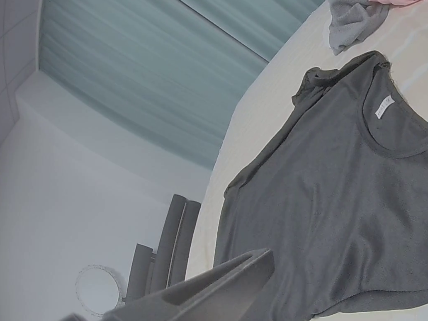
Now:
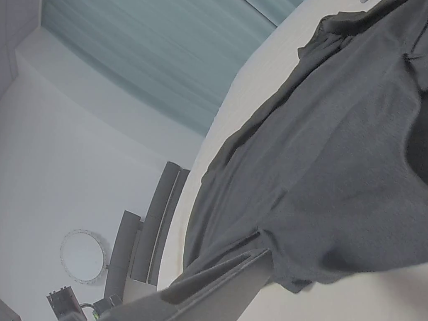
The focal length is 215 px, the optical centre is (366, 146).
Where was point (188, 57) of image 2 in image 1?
[187, 95]
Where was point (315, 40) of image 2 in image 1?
[303, 89]
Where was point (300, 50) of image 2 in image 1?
[293, 98]
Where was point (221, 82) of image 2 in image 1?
[220, 116]
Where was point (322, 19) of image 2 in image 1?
[307, 72]
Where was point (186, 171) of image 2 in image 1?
[194, 203]
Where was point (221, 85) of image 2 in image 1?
[221, 118]
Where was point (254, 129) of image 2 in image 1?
[267, 158]
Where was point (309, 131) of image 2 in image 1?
[307, 157]
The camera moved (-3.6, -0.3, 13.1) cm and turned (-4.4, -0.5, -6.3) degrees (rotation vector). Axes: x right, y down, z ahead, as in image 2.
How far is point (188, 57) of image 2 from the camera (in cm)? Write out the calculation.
Same point in image 1: (187, 95)
Lens distortion: too large to triangulate
Depth by eye: about 142.1 cm
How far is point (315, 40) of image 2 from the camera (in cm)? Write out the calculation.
Same point in image 1: (303, 89)
Lens distortion: too large to triangulate
Depth by eye: about 33.0 cm
